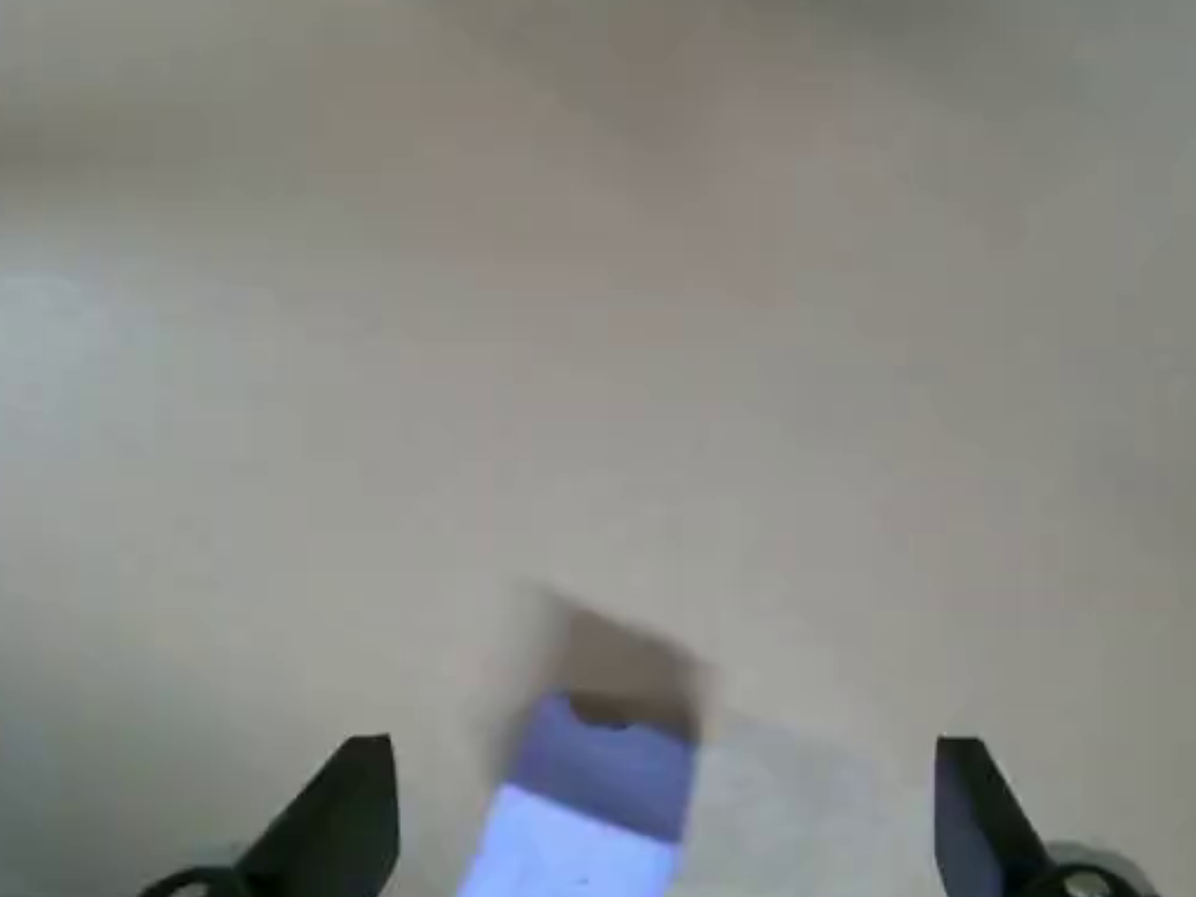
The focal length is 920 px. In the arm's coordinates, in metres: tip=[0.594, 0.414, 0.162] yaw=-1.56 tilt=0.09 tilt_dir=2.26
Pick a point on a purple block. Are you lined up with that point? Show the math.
Purple block: at (585, 848)
Where the gripper would land: (732, 508)
Error right in the image ≈ -0.044 m
Error up in the image ≈ -0.100 m
Image right, in the arm's axes = (cos(yaw), sin(yaw)) = (cos(-1.56), sin(-1.56)) = (0.011, -1.000)
Image up, in the arm's axes = (-sin(yaw), cos(yaw)) = (1.000, 0.011)
Move = error right × image right + error up × image up = -0.044 × (0.011, -1.000) + (-0.100) × (1.000, 0.011) = (-0.100, 0.043) m
New position = tip + move = (0.594, 0.414) + (-0.100, 0.043) = (0.494, 0.457) m
Length of the move = √((-0.100)² + 0.043²) = 0.109 m
Lined up (within 0.02 m)? 0.109 ≥ 0.02, so no
